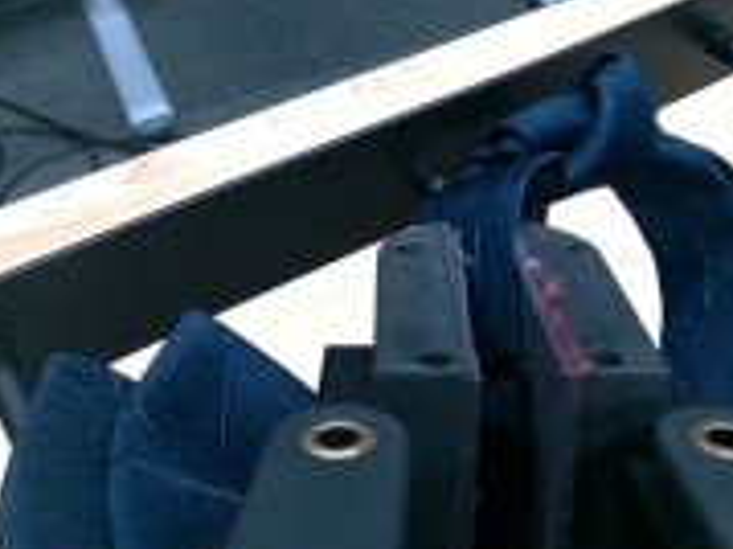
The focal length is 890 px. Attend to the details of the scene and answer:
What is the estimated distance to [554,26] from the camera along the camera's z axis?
1.541 ft

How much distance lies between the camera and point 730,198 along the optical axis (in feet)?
0.386

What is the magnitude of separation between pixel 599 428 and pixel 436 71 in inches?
15.41

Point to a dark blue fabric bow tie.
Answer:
(640,198)

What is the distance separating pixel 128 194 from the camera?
1.343ft

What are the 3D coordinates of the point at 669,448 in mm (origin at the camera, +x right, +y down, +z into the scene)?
(24, 14, 69)

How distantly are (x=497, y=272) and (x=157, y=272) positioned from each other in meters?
0.047

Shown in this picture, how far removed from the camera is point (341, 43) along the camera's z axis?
1532 millimetres

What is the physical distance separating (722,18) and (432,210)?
75 mm

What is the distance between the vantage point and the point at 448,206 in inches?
4.79

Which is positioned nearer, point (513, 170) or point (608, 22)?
point (513, 170)

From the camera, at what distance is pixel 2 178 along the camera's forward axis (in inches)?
54.20

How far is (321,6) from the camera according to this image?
1606 millimetres

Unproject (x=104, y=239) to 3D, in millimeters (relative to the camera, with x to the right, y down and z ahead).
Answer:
(-33, -5, 115)

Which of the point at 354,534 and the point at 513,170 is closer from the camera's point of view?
the point at 354,534

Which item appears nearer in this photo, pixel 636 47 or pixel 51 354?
pixel 51 354

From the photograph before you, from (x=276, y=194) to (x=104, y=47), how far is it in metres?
1.514

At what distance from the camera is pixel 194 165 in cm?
41.8
